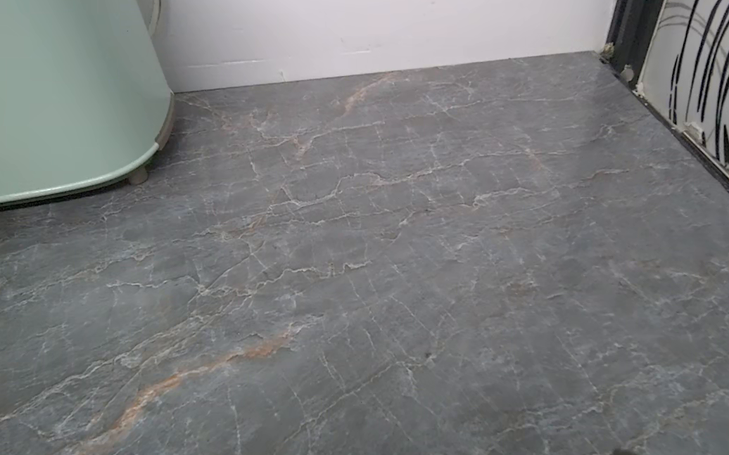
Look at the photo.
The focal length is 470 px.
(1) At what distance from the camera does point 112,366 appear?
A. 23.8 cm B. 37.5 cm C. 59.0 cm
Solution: A
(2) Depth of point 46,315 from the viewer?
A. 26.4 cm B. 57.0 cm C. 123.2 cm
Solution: A
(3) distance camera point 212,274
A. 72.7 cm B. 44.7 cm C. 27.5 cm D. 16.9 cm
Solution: C
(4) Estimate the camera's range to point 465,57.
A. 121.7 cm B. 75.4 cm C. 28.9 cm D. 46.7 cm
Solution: D
